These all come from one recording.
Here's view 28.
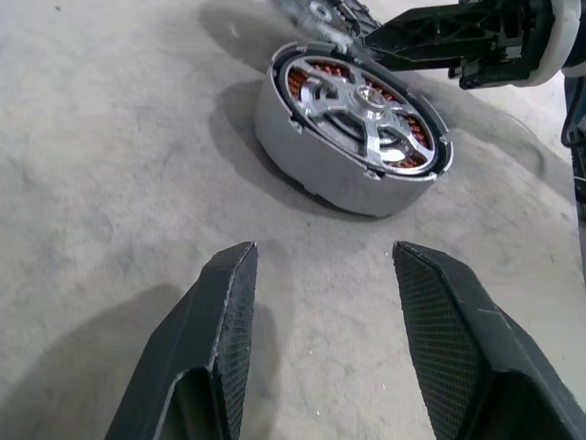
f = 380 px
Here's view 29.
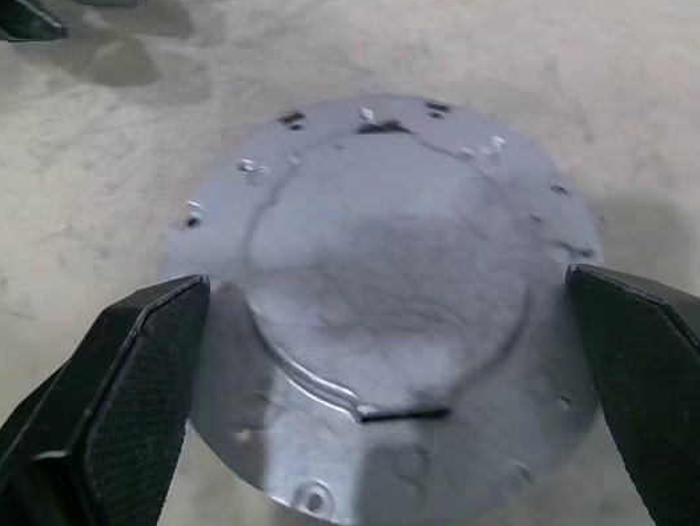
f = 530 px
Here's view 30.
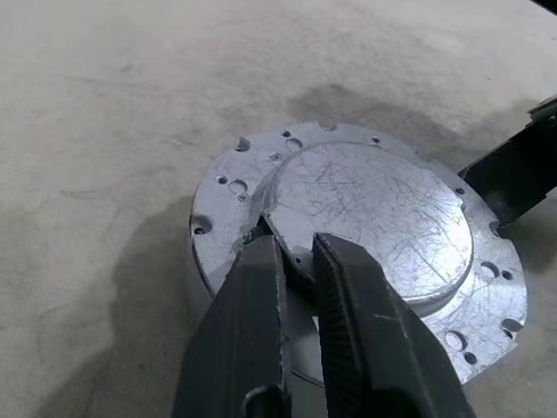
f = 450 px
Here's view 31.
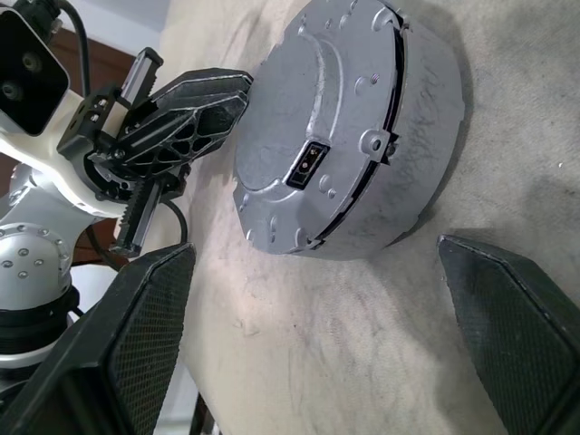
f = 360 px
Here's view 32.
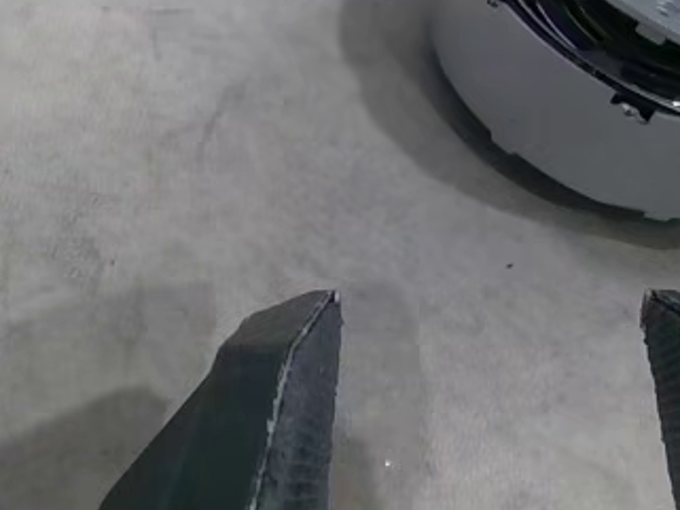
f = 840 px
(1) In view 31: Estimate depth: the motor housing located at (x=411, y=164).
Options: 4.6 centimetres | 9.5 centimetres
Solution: 9.5 centimetres
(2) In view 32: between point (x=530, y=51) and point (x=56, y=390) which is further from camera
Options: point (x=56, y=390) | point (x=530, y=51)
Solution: point (x=530, y=51)
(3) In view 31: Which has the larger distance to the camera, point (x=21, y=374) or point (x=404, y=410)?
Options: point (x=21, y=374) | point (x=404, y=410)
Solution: point (x=21, y=374)
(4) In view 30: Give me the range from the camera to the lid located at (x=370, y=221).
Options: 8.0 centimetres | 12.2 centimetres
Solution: 12.2 centimetres
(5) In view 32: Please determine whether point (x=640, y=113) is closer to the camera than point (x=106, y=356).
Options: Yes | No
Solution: No
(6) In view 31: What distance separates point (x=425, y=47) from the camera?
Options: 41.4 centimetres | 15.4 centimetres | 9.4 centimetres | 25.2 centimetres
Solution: 9.4 centimetres
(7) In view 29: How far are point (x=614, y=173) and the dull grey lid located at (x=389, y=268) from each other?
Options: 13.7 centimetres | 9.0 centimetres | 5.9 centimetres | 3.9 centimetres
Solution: 9.0 centimetres
